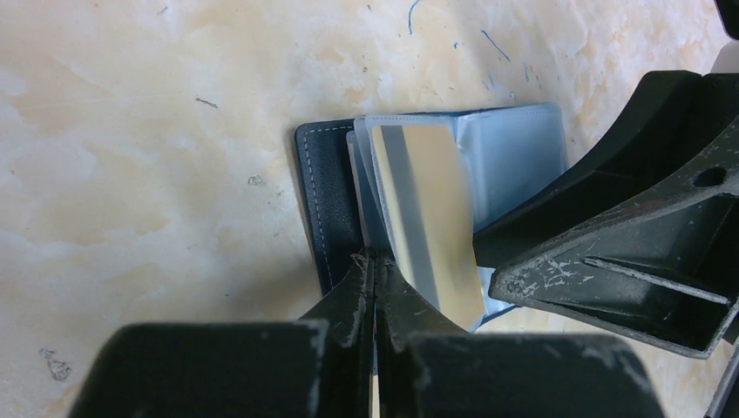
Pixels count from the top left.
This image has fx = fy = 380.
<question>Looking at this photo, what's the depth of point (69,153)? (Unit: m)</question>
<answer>0.111 m.</answer>
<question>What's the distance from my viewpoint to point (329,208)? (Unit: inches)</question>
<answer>5.9 in.</answer>
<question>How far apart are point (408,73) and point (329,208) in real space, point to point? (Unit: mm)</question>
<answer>74 mm.</answer>
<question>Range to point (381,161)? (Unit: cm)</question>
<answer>15.0 cm.</answer>
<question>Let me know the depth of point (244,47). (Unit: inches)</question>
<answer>5.4 in.</answer>
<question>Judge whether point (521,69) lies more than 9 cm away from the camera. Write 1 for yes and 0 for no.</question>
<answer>1</answer>
